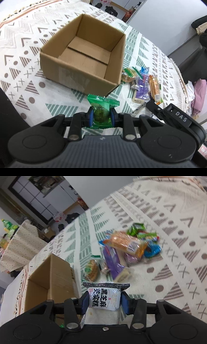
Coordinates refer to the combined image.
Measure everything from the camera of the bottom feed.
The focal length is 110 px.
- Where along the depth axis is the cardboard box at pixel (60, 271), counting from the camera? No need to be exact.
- 283 millimetres
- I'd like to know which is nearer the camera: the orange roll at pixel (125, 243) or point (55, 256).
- the orange roll at pixel (125, 243)
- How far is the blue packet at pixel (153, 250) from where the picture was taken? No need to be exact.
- 235 millimetres
